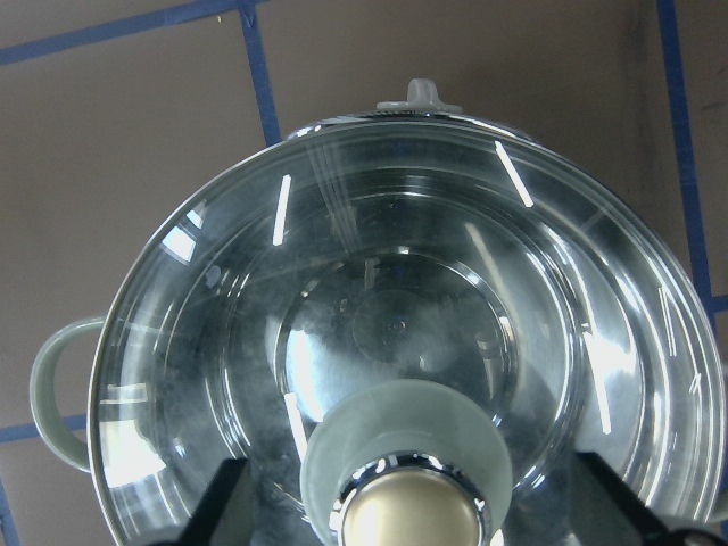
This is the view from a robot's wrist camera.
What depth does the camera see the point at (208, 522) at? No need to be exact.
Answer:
Roughly 0.11 metres.
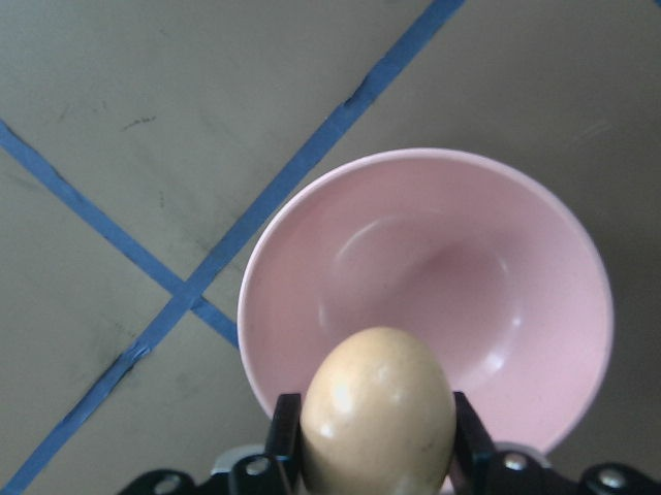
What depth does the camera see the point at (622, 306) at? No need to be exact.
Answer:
Roughly 0.22 metres.
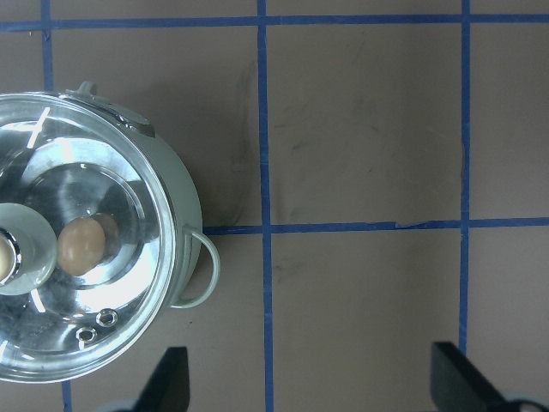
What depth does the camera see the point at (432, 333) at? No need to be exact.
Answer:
Roughly 0.48 metres.
